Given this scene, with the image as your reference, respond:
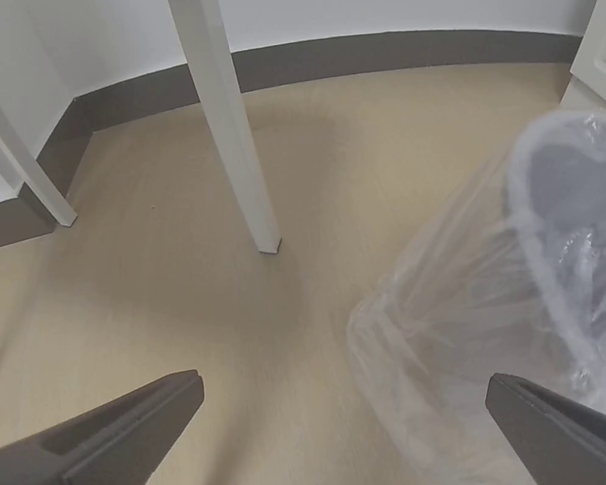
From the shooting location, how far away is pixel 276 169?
1.636ft

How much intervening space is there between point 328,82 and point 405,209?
386mm

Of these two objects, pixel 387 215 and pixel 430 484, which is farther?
pixel 387 215

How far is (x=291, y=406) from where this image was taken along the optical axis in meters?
0.303

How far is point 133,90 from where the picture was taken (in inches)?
23.21

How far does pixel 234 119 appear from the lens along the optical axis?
0.817 feet

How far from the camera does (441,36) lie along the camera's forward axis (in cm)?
59.1

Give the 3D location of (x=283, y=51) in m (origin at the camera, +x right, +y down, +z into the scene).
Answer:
(-0.048, -0.391, 0.587)

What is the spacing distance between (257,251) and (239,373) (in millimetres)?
154

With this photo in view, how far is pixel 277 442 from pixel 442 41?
813 mm

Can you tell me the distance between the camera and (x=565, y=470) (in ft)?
0.144

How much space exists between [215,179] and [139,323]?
0.814 ft

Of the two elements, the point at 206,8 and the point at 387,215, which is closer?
the point at 206,8

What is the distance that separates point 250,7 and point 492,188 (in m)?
0.590

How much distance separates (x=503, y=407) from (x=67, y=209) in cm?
61.1

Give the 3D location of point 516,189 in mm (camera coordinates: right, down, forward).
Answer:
(99, -24, 126)

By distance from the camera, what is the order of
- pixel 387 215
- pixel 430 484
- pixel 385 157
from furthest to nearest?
1. pixel 385 157
2. pixel 387 215
3. pixel 430 484

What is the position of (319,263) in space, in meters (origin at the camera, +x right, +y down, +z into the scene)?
(0.020, 0.026, 0.394)

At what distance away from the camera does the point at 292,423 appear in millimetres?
293

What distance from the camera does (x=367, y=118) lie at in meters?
0.555

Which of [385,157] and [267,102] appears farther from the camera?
[267,102]

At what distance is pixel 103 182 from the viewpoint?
1.761 feet

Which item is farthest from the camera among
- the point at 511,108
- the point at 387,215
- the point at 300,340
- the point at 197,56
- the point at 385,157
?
the point at 511,108
